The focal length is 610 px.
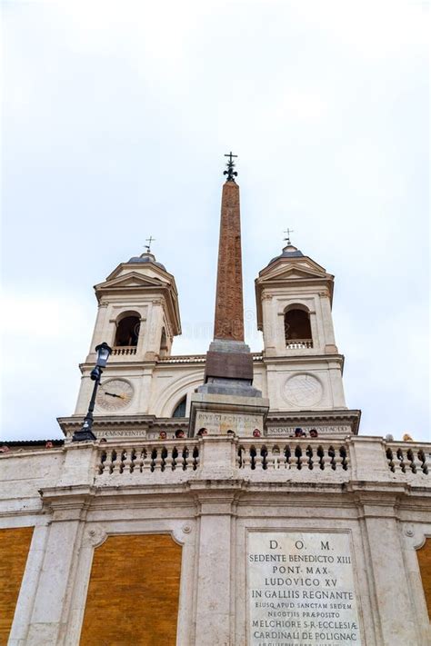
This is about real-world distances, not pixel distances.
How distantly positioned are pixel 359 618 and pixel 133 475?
13.3 feet

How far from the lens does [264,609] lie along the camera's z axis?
8.77 m

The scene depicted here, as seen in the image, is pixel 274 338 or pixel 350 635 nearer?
pixel 350 635

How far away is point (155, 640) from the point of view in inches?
336

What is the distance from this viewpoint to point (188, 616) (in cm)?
872

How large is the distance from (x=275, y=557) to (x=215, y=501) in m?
1.23

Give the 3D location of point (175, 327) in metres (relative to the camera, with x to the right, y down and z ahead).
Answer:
(-2.60, 0.30, 40.09)

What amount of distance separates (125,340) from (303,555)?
28.0 m

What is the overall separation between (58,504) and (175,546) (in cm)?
204

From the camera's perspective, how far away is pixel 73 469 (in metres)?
10.2

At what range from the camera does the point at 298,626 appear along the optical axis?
8.59 m

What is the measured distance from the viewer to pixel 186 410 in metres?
31.2

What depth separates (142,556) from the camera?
9.35 meters

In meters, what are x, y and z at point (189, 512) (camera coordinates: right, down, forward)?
(-0.41, 3.03, 9.70)

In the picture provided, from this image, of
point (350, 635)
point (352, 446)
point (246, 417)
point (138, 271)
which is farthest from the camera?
point (138, 271)

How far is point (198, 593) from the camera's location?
8.78 m

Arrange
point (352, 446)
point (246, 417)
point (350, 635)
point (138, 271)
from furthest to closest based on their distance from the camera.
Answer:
point (138, 271) > point (246, 417) > point (352, 446) > point (350, 635)

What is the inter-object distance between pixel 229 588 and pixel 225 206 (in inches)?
634

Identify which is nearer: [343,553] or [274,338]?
[343,553]

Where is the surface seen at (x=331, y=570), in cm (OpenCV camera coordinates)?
(173, 368, 906)

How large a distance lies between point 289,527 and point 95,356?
82.0 feet

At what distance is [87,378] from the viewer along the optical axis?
31.7 meters

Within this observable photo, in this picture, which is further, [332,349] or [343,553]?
[332,349]
